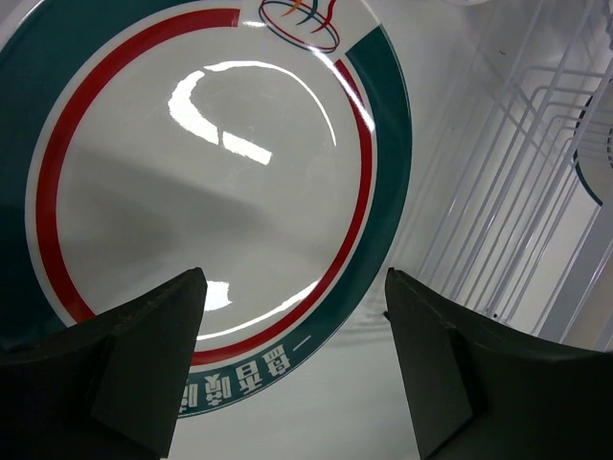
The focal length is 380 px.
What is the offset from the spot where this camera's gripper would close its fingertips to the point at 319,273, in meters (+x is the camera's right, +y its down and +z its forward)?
(0.012, 0.007, 0.071)

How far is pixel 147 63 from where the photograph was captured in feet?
0.414

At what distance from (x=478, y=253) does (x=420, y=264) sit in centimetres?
8.8

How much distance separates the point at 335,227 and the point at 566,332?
135 millimetres

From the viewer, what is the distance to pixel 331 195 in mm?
210

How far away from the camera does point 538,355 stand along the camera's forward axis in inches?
2.44

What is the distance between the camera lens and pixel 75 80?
0.359ft

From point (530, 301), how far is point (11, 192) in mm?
632

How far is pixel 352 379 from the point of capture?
0.305m

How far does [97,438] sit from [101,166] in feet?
0.300

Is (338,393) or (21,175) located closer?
(21,175)

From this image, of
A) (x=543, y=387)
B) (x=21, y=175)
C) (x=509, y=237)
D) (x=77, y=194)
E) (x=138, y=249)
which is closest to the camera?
(x=543, y=387)

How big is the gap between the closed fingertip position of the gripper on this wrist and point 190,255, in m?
0.050

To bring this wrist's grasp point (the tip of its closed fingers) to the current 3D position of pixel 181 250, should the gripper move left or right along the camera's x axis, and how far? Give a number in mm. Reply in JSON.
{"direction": "left", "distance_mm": 49}

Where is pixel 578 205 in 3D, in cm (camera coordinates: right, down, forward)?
(39.8, -3.7, 55.0)

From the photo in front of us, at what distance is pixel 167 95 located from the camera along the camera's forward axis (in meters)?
0.137

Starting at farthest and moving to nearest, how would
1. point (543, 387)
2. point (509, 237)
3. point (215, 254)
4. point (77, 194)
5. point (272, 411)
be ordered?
1. point (509, 237)
2. point (272, 411)
3. point (215, 254)
4. point (77, 194)
5. point (543, 387)

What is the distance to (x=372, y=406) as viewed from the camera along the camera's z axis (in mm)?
346

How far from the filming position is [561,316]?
197 millimetres

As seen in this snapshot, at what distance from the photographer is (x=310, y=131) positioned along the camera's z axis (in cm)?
18.5

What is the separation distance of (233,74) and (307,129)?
0.047 metres

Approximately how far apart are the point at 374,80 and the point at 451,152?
0.125m

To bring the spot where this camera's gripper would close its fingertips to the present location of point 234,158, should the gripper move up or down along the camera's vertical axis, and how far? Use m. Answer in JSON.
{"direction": "up", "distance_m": 0.050}

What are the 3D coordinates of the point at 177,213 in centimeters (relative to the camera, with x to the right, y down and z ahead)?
(-5.5, -0.7, 15.6)

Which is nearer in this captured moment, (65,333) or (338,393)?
(65,333)

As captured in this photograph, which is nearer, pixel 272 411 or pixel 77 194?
pixel 77 194

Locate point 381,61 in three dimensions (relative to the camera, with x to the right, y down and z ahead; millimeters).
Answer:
(34, -79, 175)
